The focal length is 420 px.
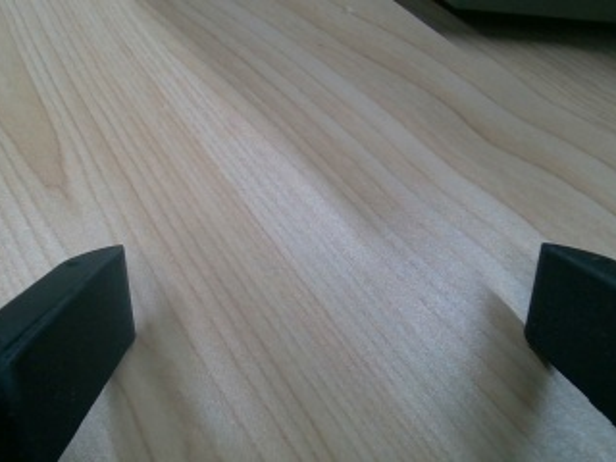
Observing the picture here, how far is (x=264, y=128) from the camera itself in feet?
0.426

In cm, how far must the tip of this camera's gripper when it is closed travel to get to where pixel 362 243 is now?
1.2

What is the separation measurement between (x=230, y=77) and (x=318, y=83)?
30mm

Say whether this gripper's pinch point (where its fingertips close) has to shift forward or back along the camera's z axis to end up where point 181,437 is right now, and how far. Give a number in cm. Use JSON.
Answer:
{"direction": "back", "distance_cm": 2.5}

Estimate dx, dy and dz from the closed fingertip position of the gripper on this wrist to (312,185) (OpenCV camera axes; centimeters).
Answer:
(-0.2, -1.9, 0.8)

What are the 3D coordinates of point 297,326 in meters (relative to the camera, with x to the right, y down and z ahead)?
(-0.003, 0.023, 0.101)

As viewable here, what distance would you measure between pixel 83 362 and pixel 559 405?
0.330 feet

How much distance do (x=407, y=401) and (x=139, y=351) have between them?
62 millimetres

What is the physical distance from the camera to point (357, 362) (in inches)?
3.87

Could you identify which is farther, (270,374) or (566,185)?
(566,185)

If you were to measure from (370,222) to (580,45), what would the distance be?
0.115m

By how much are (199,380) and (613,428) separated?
94 mm

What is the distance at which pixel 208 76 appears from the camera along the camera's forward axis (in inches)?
5.47

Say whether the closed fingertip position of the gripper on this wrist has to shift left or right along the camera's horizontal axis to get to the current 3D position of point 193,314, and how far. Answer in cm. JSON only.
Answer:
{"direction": "left", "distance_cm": 3.1}

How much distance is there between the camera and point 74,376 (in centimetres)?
6.3

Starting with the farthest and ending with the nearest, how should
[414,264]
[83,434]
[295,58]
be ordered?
[295,58]
[414,264]
[83,434]

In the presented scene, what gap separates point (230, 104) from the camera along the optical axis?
13.3 cm

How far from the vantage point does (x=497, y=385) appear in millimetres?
99

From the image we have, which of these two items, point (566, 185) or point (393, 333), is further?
point (566, 185)

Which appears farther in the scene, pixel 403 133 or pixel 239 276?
pixel 403 133

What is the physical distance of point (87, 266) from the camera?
0.237 feet

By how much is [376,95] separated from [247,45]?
50 mm

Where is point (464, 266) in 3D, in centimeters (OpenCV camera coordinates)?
(4.1, 0.9, 11.2)

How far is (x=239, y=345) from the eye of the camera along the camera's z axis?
98 millimetres

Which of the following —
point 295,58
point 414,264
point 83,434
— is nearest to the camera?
point 83,434

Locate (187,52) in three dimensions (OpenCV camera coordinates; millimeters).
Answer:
(-42, -62, 144)

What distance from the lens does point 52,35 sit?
0.470ft
